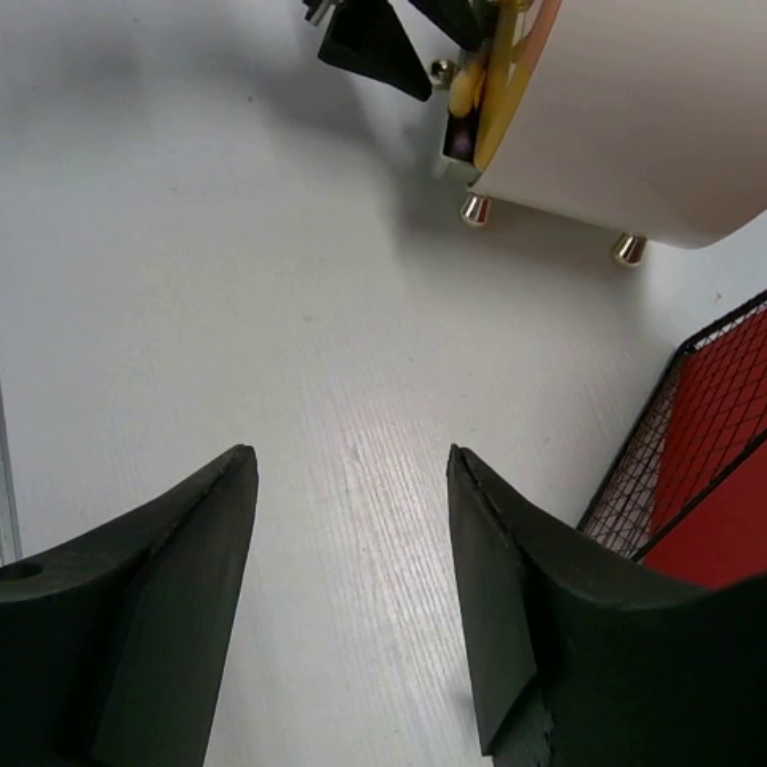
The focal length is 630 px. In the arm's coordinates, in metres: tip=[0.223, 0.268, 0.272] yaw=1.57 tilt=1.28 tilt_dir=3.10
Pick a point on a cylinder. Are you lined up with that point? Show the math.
Cylinder: pixel (681, 112)
Going straight down, the gripper lands at: (303, 576)
Offset right in the image ≈ 0.173 m
Offset up in the image ≈ 0.215 m
Image right, in the arm's axes = (cos(yaw), sin(yaw)) = (cos(1.57), sin(1.57)) = (0.001, 1.000)
Image up, in the arm's axes = (-sin(yaw), cos(yaw)) = (-1.000, 0.001)
Move = offset right × image right + offset up × image up = 0.173 × (0.001, 1.000) + 0.215 × (-1.000, 0.001) = (-0.215, 0.173) m
Goal = tip + move = (0.223, 0.268) + (-0.215, 0.173) = (0.008, 0.441) m
Distance to move = √((-0.215)² + 0.173²) = 0.276 m
Lined up (within 0.02 m)? 0.276 ≥ 0.02, so no
